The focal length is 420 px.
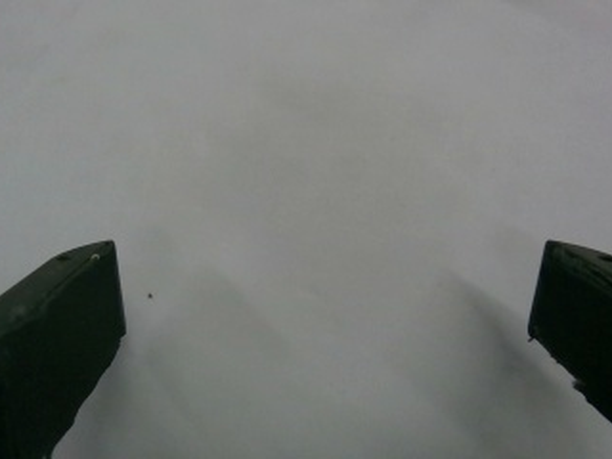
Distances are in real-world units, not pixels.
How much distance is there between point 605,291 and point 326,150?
8.1 cm

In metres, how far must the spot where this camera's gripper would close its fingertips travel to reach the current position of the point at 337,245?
0.006

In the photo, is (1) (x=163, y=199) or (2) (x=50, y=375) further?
(1) (x=163, y=199)

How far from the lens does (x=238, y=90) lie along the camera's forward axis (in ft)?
0.46

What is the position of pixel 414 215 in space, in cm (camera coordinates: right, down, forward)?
(3.1, -0.4, 12.0)

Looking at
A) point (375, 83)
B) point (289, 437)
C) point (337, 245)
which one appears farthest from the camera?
point (375, 83)

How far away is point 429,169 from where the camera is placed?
0.417ft

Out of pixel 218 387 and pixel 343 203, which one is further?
pixel 343 203

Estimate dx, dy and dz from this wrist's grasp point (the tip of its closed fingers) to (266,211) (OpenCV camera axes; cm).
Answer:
(-1.5, -1.2, 0.6)

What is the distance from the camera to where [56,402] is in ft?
0.21

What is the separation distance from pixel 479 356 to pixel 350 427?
3.6cm

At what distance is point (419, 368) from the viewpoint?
10.2cm

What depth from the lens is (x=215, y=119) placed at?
0.13 m

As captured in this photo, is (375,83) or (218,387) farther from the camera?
(375,83)

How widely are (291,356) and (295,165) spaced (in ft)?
0.18

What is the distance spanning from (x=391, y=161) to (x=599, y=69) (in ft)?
0.28

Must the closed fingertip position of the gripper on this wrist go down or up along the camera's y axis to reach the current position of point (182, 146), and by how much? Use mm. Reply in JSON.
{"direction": "up", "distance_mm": 32}

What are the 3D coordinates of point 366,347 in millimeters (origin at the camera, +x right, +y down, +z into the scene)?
(15, 29, 103)

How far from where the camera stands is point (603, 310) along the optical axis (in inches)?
2.75

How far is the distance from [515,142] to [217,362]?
0.362ft

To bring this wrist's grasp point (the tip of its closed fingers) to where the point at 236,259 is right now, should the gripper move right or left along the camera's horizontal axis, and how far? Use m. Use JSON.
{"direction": "left", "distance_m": 0.023}

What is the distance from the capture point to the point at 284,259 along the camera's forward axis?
11.3cm

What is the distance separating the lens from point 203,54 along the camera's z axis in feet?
0.48

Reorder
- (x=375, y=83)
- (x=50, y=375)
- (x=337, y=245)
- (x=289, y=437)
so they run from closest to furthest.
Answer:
(x=50, y=375)
(x=289, y=437)
(x=337, y=245)
(x=375, y=83)

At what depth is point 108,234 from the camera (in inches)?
4.51

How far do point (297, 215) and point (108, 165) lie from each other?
2.38 inches

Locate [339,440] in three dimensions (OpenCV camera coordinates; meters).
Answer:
(0.007, 0.048, 0.094)
